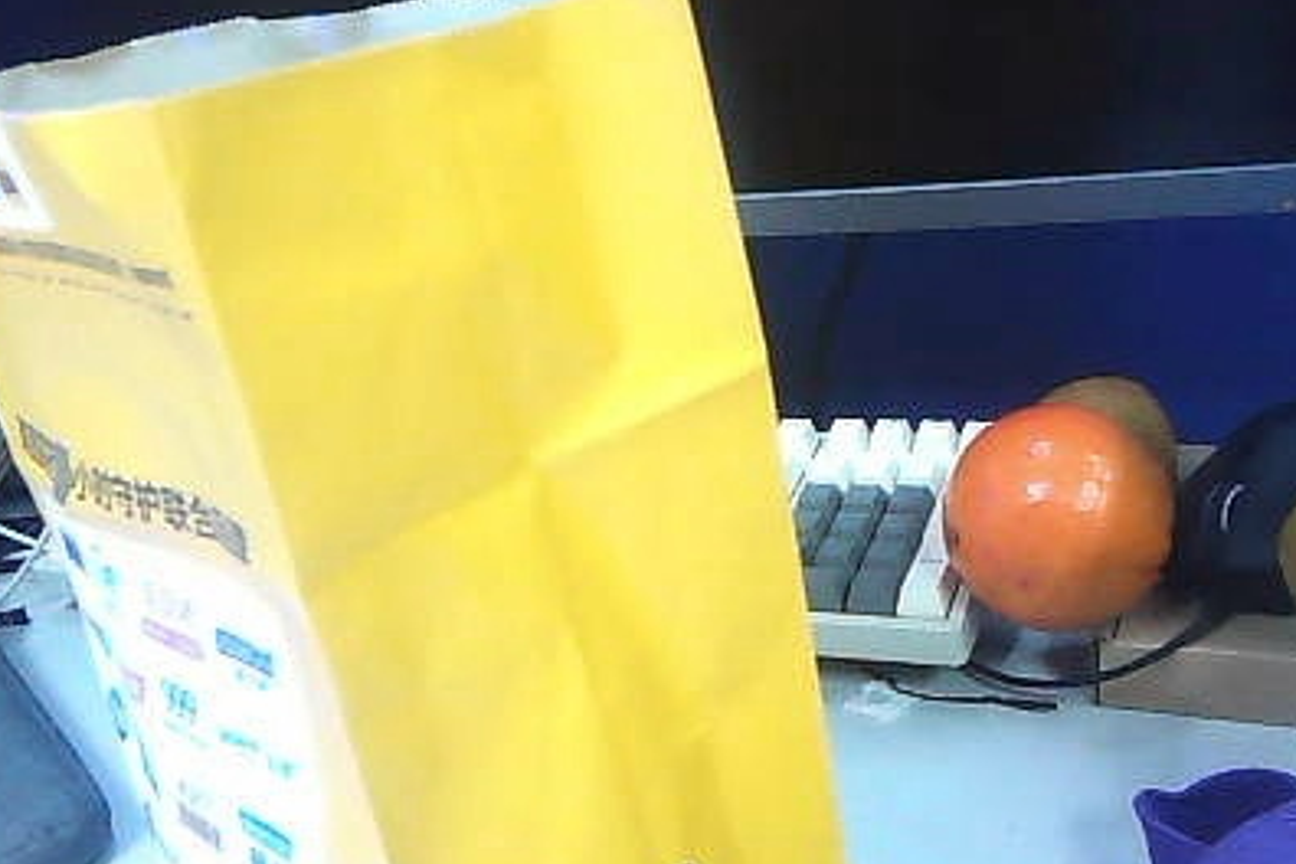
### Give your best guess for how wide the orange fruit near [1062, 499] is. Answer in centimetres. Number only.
7

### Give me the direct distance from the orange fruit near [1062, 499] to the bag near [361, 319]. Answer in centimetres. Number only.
34

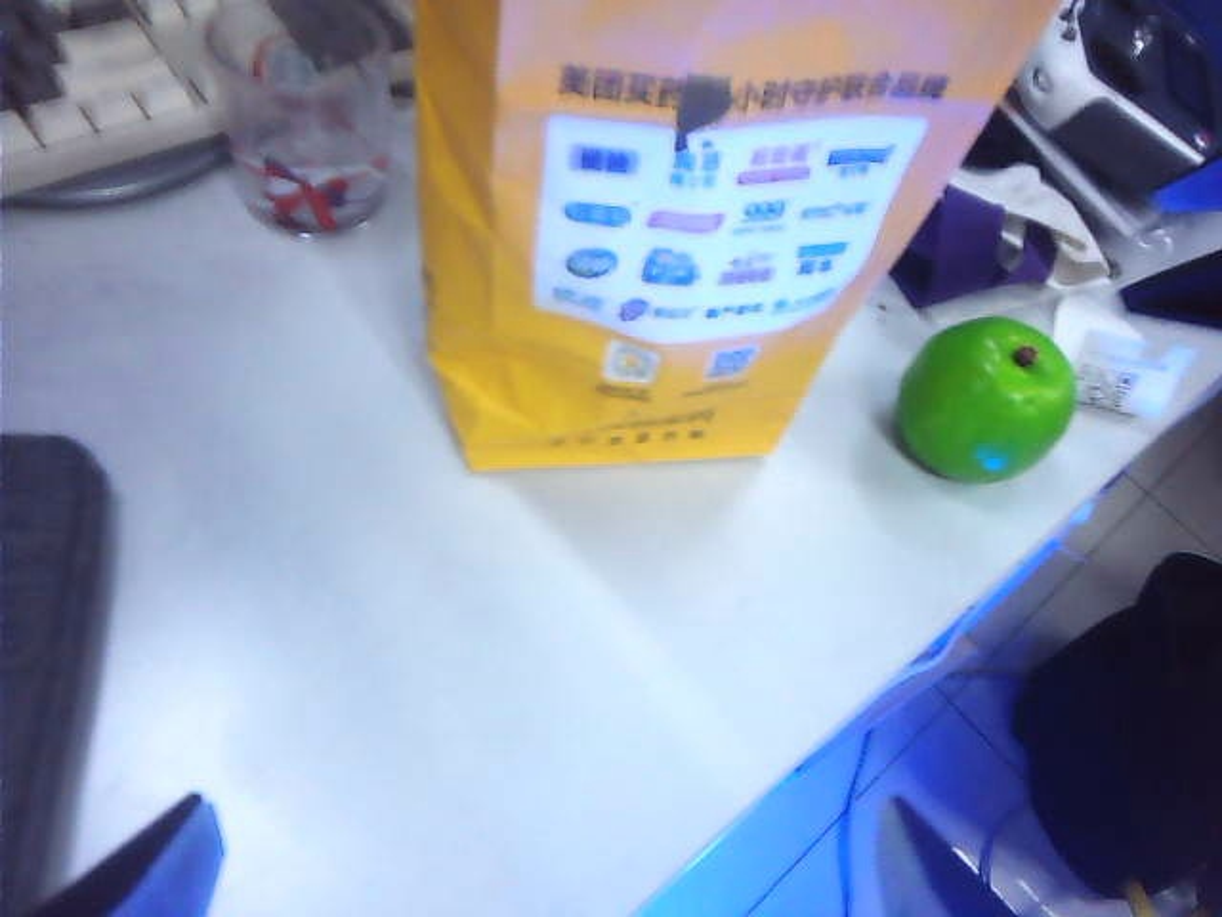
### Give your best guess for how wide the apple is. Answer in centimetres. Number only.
7

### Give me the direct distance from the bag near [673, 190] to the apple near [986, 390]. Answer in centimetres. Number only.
22

